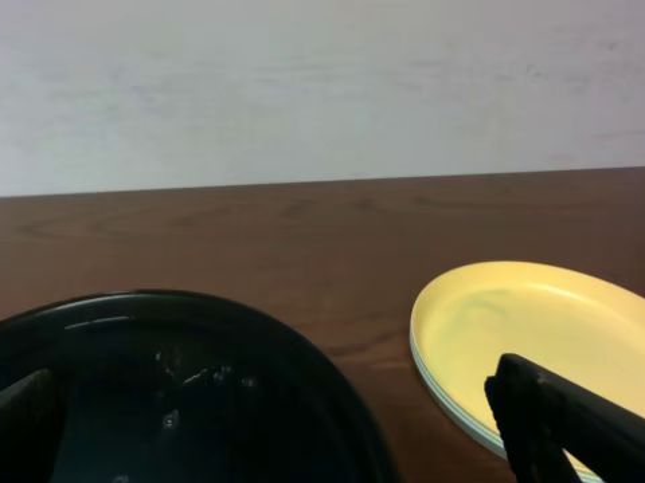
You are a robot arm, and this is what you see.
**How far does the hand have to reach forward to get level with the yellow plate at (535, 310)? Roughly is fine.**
22 cm

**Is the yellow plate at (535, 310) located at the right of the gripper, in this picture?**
yes

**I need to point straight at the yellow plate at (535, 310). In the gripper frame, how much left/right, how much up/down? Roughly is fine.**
right: 22 cm / down: 13 cm

